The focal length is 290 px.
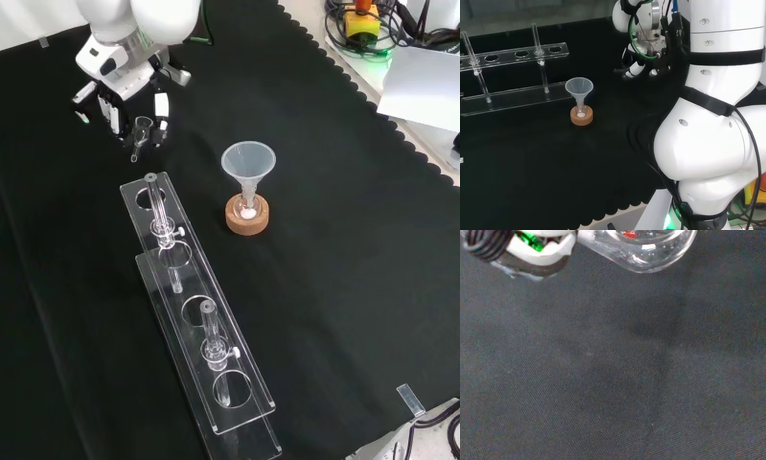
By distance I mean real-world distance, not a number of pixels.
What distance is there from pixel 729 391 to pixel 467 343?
5.80 inches

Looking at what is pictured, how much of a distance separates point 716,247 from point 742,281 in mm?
42

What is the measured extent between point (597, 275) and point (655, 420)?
11.6 cm

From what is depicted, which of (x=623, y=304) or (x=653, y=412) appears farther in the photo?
(x=623, y=304)

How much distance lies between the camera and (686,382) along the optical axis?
0.491 ft

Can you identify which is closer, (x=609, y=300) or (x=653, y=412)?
(x=653, y=412)

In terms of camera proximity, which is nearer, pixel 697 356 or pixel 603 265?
pixel 697 356

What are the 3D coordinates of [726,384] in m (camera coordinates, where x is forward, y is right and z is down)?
(0.148, 0.056, 0.020)

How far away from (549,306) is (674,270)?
0.091 meters

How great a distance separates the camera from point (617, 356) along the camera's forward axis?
0.532 feet

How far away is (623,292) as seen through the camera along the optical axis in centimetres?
19.6

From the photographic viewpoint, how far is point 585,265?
0.217m

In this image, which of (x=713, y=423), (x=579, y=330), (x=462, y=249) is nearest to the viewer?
(x=713, y=423)

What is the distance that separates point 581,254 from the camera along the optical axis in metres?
0.225

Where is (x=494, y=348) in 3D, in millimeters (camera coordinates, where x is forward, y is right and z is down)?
(170, -70, 2)

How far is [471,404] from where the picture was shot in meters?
0.148

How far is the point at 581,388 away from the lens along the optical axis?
5.92 inches

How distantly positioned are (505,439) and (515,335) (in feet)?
0.212

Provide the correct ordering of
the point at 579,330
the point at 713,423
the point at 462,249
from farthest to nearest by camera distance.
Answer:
the point at 462,249, the point at 579,330, the point at 713,423

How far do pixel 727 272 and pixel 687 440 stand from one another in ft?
0.415

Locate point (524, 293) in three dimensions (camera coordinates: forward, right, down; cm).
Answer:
(20.0, -6.1, -3.5)

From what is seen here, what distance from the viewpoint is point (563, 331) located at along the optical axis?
0.578 feet

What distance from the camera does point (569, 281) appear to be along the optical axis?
8.11 inches
